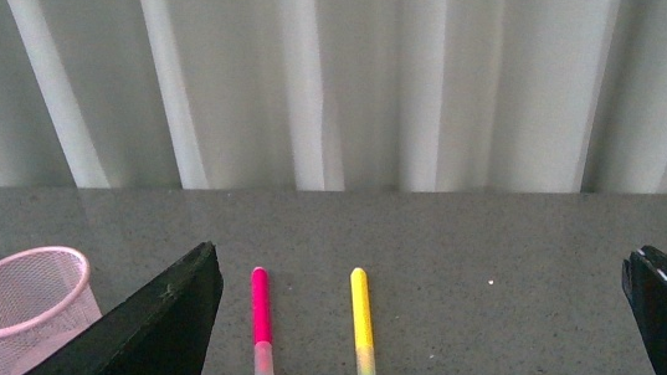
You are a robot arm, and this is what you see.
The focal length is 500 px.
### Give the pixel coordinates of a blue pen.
no blue pen visible

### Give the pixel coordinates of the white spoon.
no white spoon in view

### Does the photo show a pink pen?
yes

